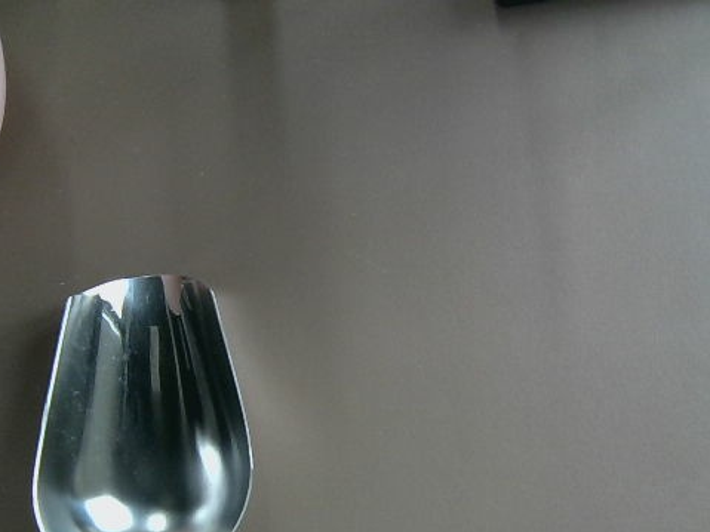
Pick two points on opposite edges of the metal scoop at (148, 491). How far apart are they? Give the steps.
Physical size ≈ 9.8 cm
Edge pixels: (33, 474), (245, 506)
Apparent size = √((245 - 33)² + (506 - 474)²) = 214 px
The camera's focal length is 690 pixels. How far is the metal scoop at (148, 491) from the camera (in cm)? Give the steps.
Distance from the camera = focal length · physical size / apparent size = 690 · 9.8 / 214 = 31.6 cm
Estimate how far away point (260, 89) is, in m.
0.360
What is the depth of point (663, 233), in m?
0.373
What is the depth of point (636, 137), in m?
0.373
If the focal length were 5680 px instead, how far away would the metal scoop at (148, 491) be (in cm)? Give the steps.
Distance from the camera = focal length · physical size / apparent size = 5680 · 9.8 / 214 = 260.1 cm
